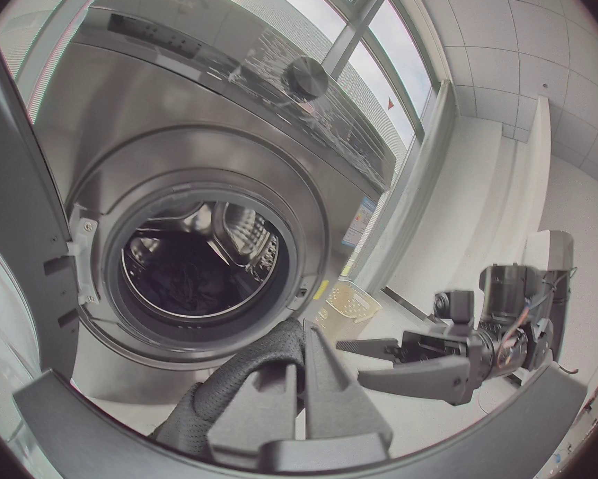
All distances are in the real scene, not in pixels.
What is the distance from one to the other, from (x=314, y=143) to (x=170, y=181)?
195mm

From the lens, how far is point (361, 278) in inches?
76.05

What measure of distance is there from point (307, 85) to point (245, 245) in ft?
1.678

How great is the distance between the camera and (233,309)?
0.401m

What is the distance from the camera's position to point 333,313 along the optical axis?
25.01 inches

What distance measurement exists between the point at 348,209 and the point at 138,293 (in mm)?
436

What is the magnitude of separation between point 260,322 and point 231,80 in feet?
1.342

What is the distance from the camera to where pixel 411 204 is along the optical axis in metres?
1.711

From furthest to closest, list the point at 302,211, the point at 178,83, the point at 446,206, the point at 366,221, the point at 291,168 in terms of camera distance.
the point at 446,206, the point at 366,221, the point at 302,211, the point at 291,168, the point at 178,83

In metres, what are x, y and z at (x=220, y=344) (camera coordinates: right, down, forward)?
(-0.162, 0.220, 0.326)

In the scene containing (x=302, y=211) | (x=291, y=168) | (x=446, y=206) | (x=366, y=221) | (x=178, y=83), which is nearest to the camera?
(x=178, y=83)

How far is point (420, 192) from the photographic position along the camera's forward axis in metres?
1.741

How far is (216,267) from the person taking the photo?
461 millimetres

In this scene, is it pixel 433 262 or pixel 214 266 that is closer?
pixel 214 266

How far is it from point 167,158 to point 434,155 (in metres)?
2.437

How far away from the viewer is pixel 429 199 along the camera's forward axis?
2046 mm

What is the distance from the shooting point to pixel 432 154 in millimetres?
1620

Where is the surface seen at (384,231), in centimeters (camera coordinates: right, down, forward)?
(92.0, -8.2, 183.4)

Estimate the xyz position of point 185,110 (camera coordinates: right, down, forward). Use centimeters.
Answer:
(-12.0, -13.5, 14.2)

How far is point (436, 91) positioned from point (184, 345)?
10.034ft

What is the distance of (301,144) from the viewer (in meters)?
0.230

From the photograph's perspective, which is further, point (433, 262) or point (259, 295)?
point (433, 262)
